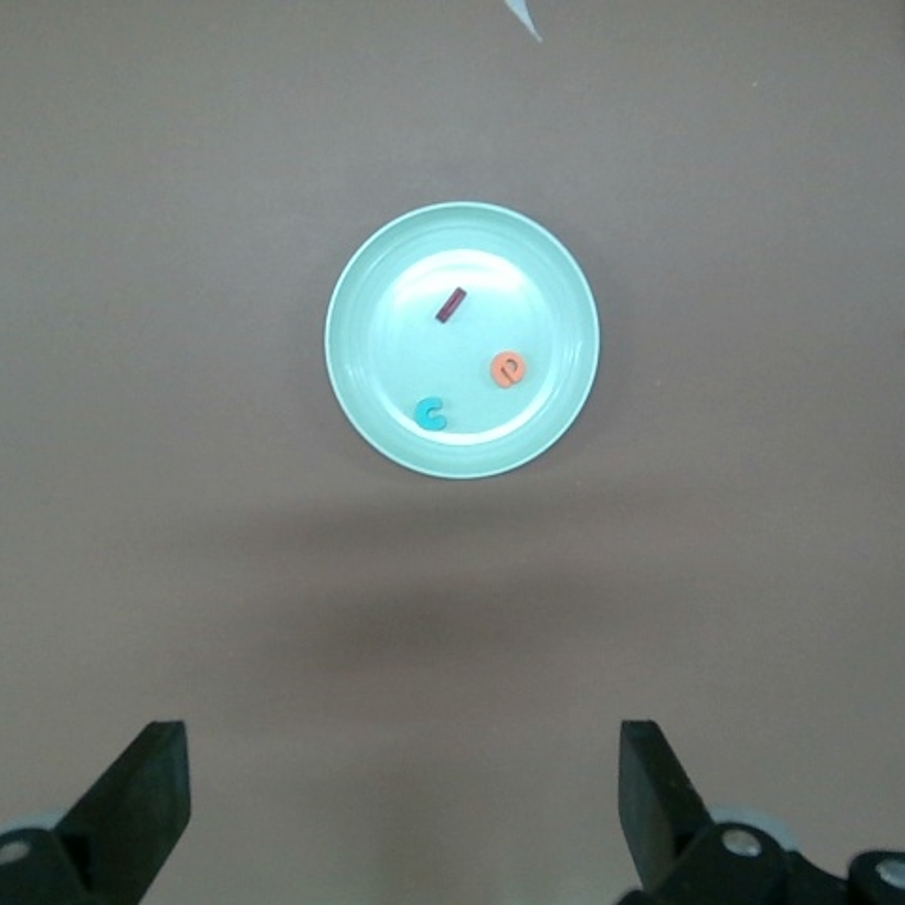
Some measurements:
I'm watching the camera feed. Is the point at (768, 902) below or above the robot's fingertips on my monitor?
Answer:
below
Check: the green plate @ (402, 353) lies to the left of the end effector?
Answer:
yes
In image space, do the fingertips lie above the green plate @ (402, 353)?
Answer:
no
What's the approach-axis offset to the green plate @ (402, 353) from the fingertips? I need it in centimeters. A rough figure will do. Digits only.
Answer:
39
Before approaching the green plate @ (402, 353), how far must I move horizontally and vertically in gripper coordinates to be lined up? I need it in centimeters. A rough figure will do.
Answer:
left by 3, up by 11
